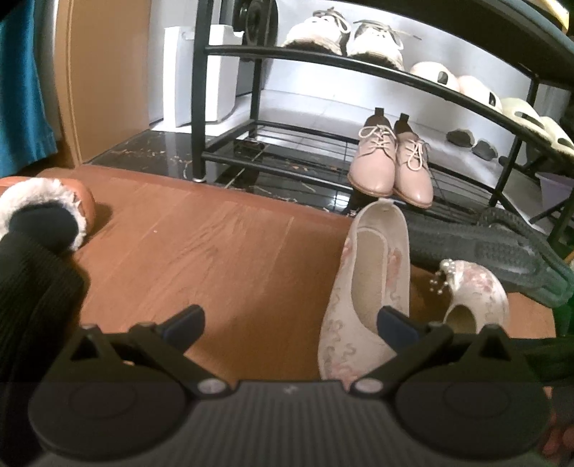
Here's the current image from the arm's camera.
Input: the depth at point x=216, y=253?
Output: around 340 mm
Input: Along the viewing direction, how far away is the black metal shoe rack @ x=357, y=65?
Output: around 305 mm
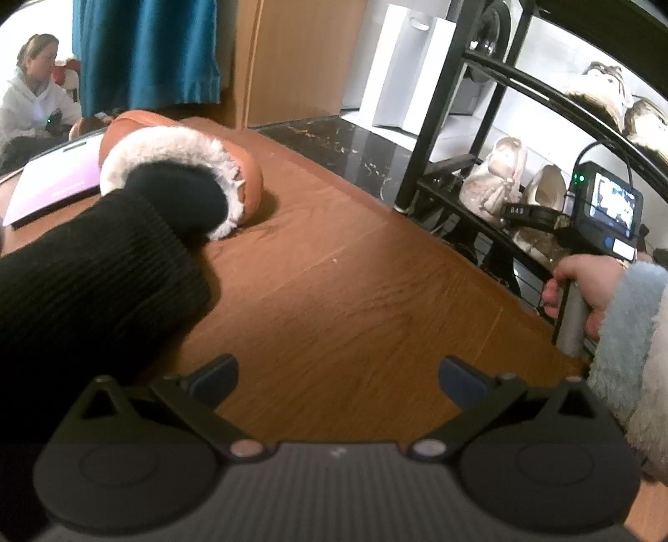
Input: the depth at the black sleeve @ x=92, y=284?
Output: around 152 mm
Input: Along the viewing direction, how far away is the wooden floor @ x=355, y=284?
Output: around 317 mm
